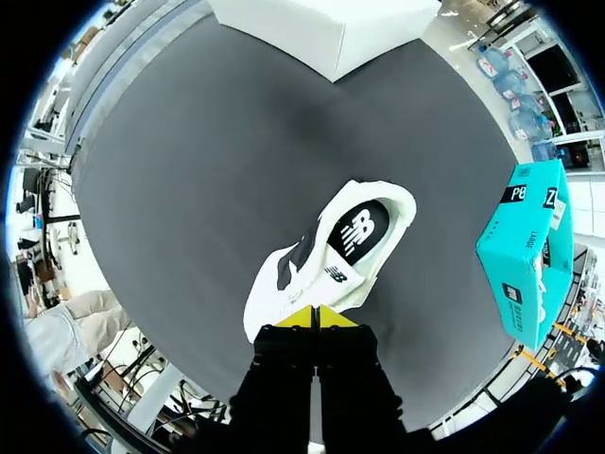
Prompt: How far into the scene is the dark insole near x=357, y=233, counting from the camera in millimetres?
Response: Roughly 248 millimeters.

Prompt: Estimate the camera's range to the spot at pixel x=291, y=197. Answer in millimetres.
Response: Maybe 279 millimeters.

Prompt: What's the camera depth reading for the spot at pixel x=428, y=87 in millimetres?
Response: Roughly 264 millimeters from the viewpoint.

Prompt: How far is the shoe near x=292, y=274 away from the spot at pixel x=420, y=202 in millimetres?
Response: Estimated: 226 millimeters.

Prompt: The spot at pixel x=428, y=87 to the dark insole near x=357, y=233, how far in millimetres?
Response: Around 330 millimeters.

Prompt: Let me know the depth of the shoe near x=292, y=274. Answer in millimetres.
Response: 223 millimeters.

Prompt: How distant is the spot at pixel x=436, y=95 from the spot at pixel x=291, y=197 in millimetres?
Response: Around 348 millimeters.

